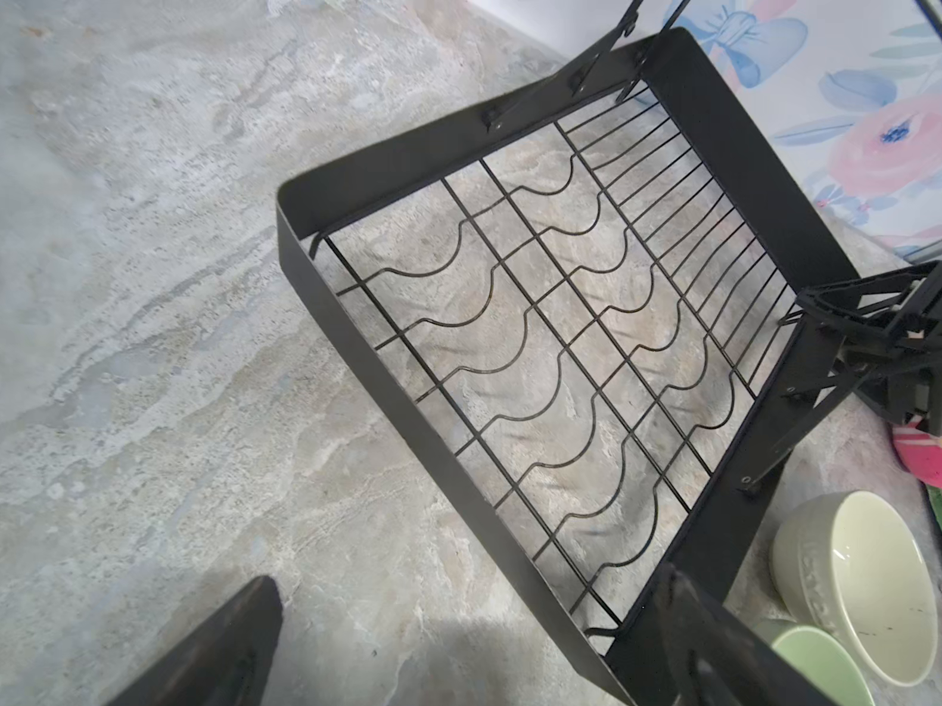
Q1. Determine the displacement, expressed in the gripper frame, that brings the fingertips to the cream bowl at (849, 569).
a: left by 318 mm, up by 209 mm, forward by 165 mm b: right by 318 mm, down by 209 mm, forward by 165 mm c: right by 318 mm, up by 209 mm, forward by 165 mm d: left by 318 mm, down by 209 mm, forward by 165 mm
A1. b

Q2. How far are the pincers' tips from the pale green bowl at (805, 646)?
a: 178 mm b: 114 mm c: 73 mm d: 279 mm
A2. d

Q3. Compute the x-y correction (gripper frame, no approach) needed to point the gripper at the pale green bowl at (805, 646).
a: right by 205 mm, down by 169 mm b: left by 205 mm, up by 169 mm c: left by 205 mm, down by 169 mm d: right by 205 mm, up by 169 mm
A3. a

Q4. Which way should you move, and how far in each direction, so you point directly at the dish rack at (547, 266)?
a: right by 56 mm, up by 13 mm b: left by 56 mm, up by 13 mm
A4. a

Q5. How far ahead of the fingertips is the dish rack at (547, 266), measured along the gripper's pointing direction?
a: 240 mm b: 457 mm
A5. a

